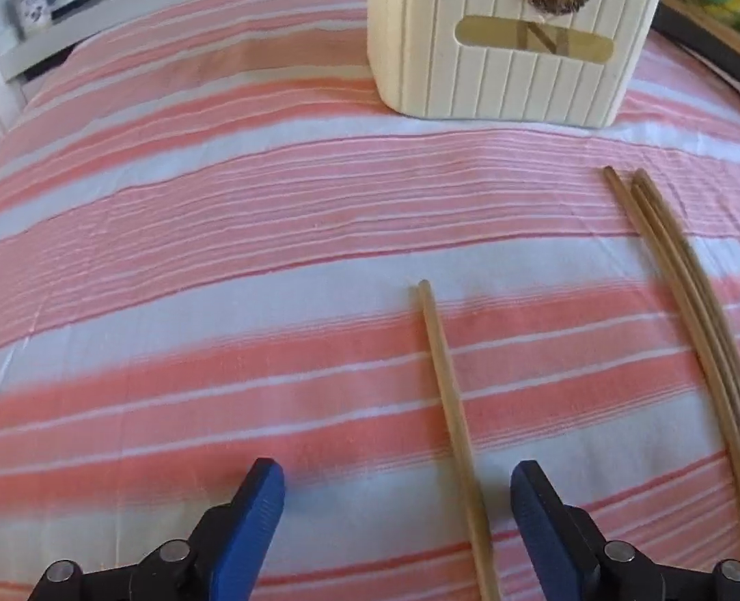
**Question:** I'd like to know how much farther the point at (261, 296) is than the point at (477, 481) from where the camera is. A rough figure will do.
**Answer:** 39 mm

**Question:** Identify whichever of the point at (130, 382) and the point at (719, 205) lies farther from the camera.
**Answer:** The point at (719, 205)

**Question:** What's the as-the-crow-flies distance from the point at (430, 366) to the point at (719, 205)? A rough figure will do.
**Answer:** 230 mm

**Question:** From where this photo was taken, how far away is the point at (446, 563)? A rough figure will do.
**Answer:** 100 mm

**Question:** Checking: how far is the point at (430, 366) from my camera right now? A rough figure will do.
**Answer:** 136 mm

